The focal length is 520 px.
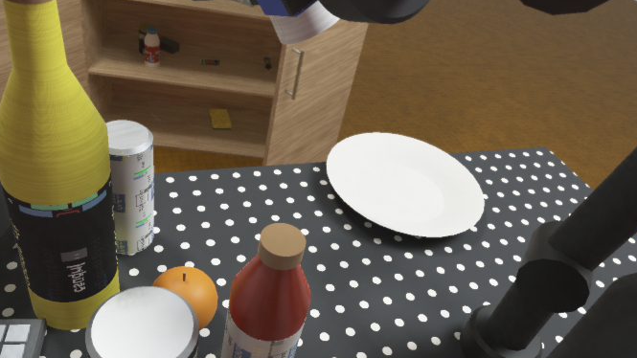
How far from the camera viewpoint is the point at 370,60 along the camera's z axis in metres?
2.773

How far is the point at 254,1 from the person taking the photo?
1.381ft

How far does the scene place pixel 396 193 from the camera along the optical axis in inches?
26.95

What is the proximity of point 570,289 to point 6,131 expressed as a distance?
42.4cm

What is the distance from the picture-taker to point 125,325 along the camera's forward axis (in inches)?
13.29

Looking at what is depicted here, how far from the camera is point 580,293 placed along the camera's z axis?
41.1 centimetres

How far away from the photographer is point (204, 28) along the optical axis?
74.31 inches

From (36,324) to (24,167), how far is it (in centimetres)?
17.0

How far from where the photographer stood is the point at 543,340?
0.548 metres

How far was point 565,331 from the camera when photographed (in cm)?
56.3

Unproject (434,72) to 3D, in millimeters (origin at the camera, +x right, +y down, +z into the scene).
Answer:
(613, -567, 2814)

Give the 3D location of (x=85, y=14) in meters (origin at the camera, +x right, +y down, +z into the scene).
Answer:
(-0.714, -0.504, 1.570)

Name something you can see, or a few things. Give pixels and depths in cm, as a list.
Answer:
- bottle [52, 157]: 33.2 cm
- plate [405, 185]: 70.4 cm
